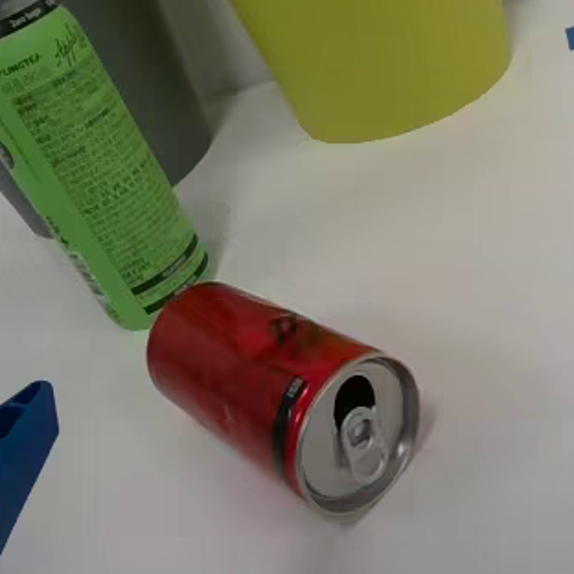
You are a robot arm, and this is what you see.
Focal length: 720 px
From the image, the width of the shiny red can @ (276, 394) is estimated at 5 cm.
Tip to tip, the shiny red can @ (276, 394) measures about 11 cm.
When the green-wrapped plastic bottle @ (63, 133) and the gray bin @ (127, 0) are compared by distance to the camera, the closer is the green-wrapped plastic bottle.
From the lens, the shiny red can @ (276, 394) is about 22 cm away.
